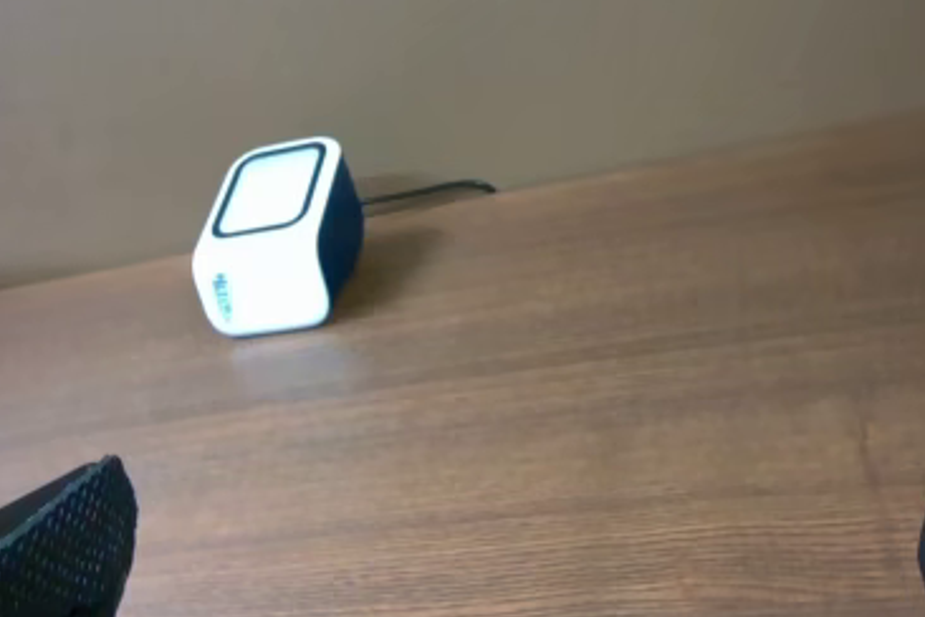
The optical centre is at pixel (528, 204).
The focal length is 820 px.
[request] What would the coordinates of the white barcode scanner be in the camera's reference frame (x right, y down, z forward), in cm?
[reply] (-15.6, 2.3, 51.4)
